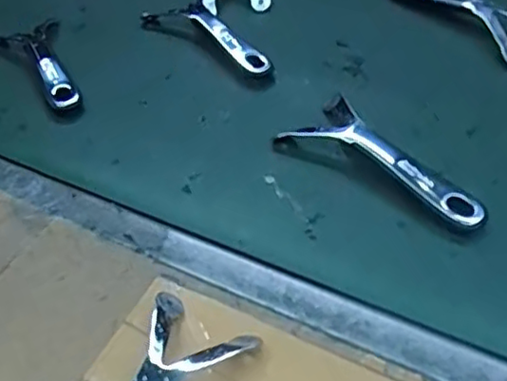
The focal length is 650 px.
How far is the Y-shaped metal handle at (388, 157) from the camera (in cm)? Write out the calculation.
Edges: (286, 131), (484, 225)
True span ≈ 19.5 cm
Span in the image = √((484 − 286)² + (225 − 131)²) = 219 px
Depth = focal length × true span ÷ span in the image = 650 × 19.5 ÷ 219 = 57.9 cm
